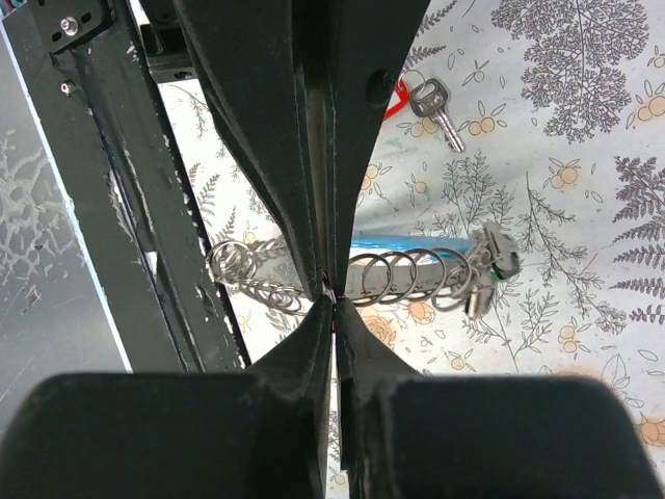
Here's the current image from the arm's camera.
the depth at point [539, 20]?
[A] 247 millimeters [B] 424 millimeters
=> A
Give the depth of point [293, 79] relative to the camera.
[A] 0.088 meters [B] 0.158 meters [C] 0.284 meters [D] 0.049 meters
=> A
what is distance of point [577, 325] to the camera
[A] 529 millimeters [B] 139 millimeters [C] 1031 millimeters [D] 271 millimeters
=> D
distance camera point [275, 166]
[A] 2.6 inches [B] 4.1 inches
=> B
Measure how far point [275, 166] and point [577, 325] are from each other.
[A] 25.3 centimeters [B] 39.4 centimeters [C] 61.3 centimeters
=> A
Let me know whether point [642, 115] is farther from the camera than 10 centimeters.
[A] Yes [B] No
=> A
